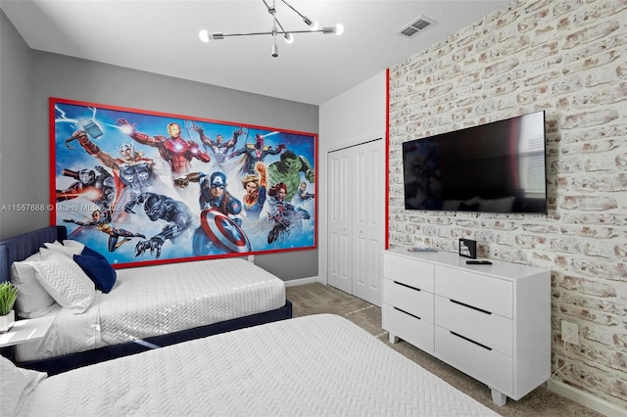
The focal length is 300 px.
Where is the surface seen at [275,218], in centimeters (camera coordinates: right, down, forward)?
(-53, 15, 428)

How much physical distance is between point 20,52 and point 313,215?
3559 millimetres

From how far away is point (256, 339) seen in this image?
1.58 meters

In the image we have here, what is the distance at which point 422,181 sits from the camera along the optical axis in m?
2.93

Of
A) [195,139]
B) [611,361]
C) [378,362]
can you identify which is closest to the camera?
[378,362]

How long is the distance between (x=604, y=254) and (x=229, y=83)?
3872 millimetres

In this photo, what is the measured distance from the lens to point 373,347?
59.1 inches

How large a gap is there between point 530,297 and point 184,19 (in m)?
3.23

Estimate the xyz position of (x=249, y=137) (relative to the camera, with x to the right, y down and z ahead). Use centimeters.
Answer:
(-85, -95, 404)

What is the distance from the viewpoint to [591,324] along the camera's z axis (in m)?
1.89

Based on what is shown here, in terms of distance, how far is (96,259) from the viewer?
8.20ft

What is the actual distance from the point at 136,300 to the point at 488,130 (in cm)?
296

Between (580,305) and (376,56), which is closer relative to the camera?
(580,305)

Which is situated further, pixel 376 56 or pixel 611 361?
pixel 376 56

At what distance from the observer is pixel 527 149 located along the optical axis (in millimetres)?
2100

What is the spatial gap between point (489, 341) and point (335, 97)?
3.44 m

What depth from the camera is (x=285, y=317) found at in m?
2.70

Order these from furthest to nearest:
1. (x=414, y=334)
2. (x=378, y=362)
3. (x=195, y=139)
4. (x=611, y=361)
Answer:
(x=195, y=139), (x=414, y=334), (x=611, y=361), (x=378, y=362)

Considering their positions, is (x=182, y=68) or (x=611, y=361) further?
(x=182, y=68)

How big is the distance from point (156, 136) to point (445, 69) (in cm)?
313

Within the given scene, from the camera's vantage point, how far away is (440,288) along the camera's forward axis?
227 centimetres

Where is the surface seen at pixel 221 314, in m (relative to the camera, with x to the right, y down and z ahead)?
(-0.73, 0.85, 2.42)

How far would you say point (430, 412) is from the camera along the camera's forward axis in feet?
3.33
